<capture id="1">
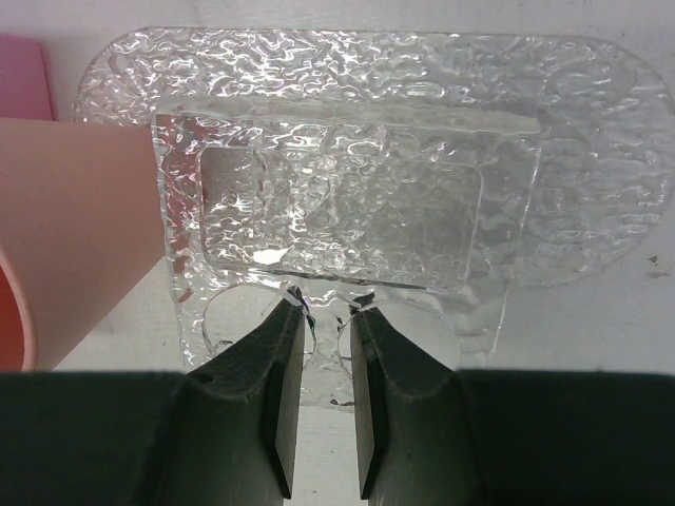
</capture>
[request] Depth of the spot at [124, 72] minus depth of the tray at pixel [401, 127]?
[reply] 3.7 inches
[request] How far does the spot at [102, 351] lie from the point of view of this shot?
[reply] 10.6 inches
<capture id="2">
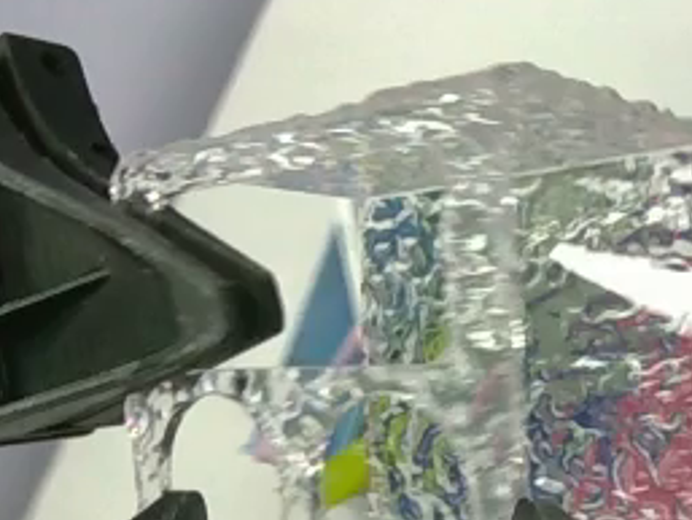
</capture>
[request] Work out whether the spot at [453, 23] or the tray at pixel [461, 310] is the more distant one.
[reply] the spot at [453, 23]
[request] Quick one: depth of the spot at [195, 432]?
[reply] 8.9 inches
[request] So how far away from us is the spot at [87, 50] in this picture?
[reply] 35.7 inches
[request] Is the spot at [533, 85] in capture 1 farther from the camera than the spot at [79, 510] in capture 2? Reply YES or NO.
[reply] NO
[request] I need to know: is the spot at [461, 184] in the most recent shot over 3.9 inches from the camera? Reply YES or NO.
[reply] YES
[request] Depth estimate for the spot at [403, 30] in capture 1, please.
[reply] 7.1 inches
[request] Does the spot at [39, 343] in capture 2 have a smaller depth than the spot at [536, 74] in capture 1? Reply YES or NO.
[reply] NO
